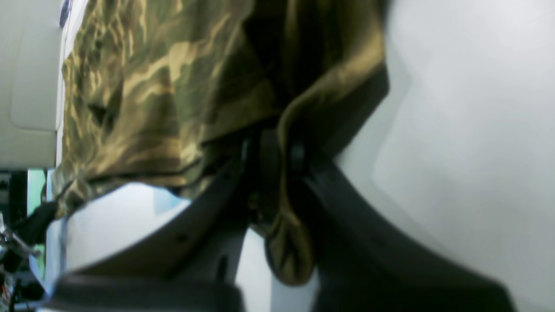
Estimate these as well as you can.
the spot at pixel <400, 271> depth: 0.051m.
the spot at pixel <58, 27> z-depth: 0.607m.
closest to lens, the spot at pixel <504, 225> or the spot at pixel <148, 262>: The spot at pixel <148, 262>.
